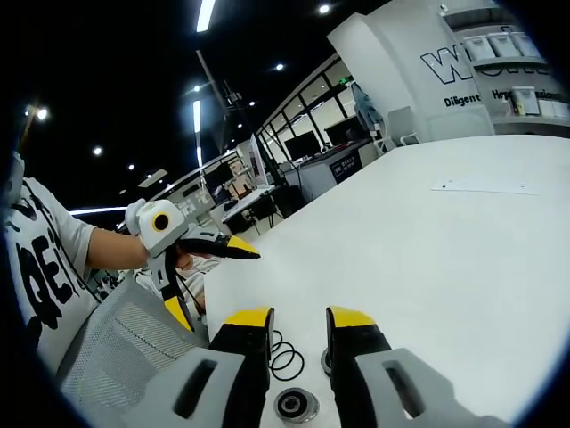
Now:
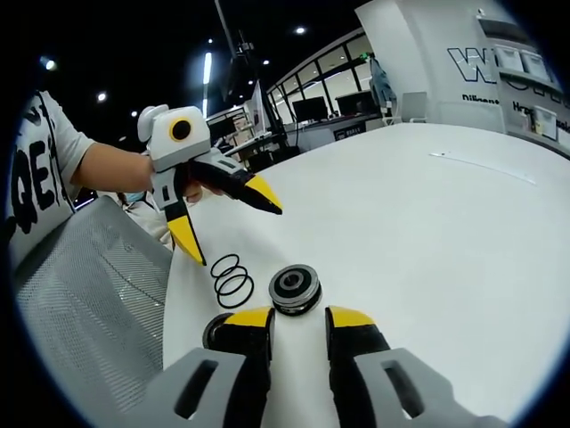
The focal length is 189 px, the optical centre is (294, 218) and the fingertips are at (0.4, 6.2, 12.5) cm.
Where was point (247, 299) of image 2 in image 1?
[298, 373]
